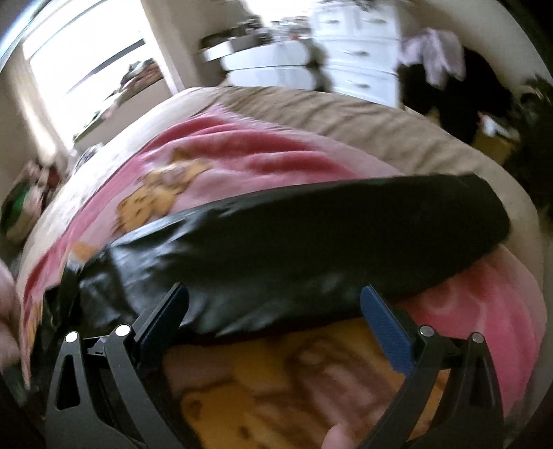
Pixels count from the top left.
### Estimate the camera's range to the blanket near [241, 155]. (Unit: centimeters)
Somewhere near 30.2 centimeters.

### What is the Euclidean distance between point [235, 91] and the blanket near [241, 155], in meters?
Somewhere around 0.530 meters.

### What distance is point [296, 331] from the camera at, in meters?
The camera is 0.137 meters from point [296, 331].

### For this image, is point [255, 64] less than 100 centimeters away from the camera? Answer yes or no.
No

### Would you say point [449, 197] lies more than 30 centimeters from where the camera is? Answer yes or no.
No

